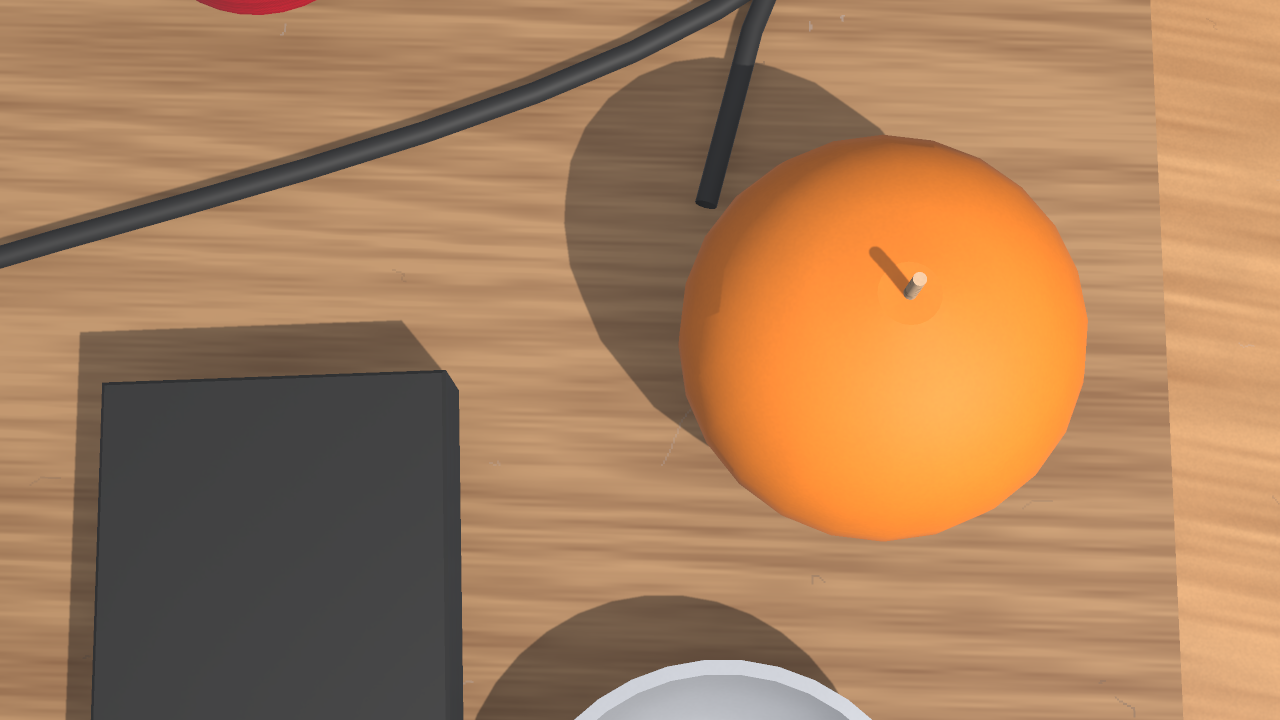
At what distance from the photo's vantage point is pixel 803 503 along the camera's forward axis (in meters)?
0.300

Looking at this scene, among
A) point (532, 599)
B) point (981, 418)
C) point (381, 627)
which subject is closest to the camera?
point (981, 418)

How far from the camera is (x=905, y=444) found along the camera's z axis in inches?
11.15

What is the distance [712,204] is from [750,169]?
0.041 ft

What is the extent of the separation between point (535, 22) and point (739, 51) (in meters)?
0.050

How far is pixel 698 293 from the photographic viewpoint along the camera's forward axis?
1.000 feet

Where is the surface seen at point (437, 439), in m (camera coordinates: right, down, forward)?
(-0.043, 0.017, 0.327)

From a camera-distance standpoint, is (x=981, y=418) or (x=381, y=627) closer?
(x=981, y=418)

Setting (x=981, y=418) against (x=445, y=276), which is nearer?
(x=981, y=418)

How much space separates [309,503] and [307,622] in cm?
2.5

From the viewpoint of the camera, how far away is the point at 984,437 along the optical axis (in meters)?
0.286

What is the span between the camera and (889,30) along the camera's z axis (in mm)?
373

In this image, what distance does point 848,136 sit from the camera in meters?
0.367

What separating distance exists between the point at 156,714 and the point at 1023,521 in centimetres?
19.1

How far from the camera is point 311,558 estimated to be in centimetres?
32.2

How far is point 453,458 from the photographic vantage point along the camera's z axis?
1.112ft

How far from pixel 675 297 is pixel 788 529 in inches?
2.33

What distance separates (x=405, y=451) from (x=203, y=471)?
0.043 m

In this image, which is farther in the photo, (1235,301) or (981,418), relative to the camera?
(1235,301)

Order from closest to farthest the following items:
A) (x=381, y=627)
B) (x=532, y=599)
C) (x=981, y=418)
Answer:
(x=981, y=418)
(x=381, y=627)
(x=532, y=599)

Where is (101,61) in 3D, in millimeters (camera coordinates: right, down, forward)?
(-129, -72, 372)

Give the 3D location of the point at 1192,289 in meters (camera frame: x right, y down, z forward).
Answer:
(0.128, -0.016, 0.360)

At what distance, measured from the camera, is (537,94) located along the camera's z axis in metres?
0.365
